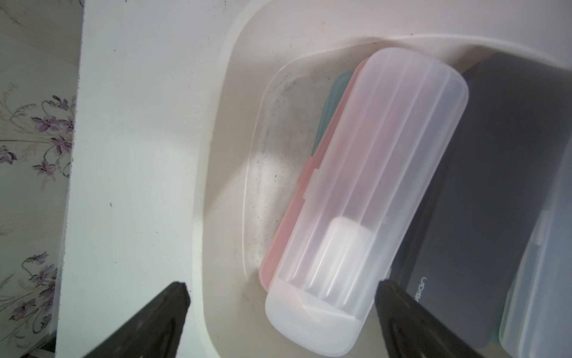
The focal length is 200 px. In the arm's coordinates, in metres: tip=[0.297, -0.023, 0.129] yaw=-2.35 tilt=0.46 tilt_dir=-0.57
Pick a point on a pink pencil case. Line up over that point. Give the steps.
Pink pencil case: pixel (277, 248)
Where the gripper would land: (291, 245)
Error right in the image ≈ -0.013 m
Error up in the image ≈ -0.007 m
Image right, in the arm's axes = (cos(yaw), sin(yaw)) = (cos(-2.35), sin(-2.35)) = (-0.703, -0.711)
Image up, in the arm's axes = (-sin(yaw), cos(yaw)) = (0.711, -0.703)
Move = error right × image right + error up × image up = -0.013 × (-0.703, -0.711) + (-0.007) × (0.711, -0.703) = (0.004, 0.014) m
New position = tip + move = (0.297, -0.023) + (0.004, 0.014) = (0.301, -0.009) m
Distance to move = √(0.004² + 0.014²) = 0.015 m
Lined up already (within 0.02 m)? 0.015 < 0.02, so yes
